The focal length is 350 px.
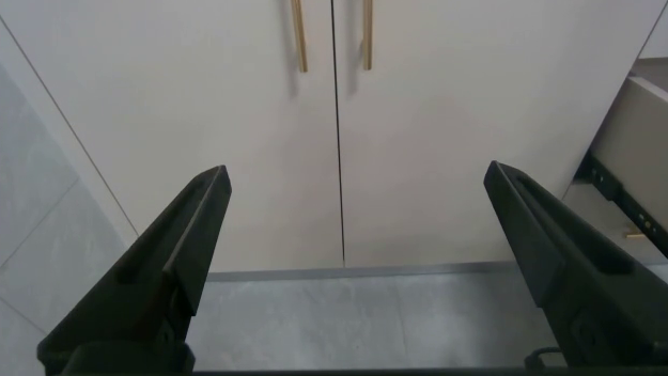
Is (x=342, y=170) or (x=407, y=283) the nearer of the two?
(x=342, y=170)

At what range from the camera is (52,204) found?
1.673ft

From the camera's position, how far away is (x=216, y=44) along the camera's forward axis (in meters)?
0.427

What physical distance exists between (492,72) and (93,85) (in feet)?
1.745

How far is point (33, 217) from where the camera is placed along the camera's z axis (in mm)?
475

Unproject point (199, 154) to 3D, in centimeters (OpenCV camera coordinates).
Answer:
(-21.0, -5.3, 54.0)

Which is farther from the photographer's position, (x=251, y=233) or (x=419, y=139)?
(x=251, y=233)

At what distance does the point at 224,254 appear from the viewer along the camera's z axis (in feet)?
2.351

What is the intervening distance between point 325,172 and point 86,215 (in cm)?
41.2

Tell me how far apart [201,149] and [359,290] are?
52.4cm

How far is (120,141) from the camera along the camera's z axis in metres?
0.519

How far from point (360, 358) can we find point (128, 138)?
611mm

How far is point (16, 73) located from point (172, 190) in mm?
251

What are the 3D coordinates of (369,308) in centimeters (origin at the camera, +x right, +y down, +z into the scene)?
(8.3, 28.5, 82.0)

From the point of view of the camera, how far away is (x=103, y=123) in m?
0.497

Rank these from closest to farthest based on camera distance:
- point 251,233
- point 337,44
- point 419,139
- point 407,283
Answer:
point 337,44
point 419,139
point 251,233
point 407,283

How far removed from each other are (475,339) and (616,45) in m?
0.603

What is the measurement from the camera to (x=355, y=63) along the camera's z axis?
1.478ft

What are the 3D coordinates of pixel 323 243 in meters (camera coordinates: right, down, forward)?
(-0.022, 0.111, 0.704)

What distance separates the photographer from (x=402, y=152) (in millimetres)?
551

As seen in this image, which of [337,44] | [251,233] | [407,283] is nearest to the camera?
[337,44]

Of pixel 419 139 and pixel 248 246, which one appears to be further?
pixel 248 246

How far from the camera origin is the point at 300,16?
0.396 metres
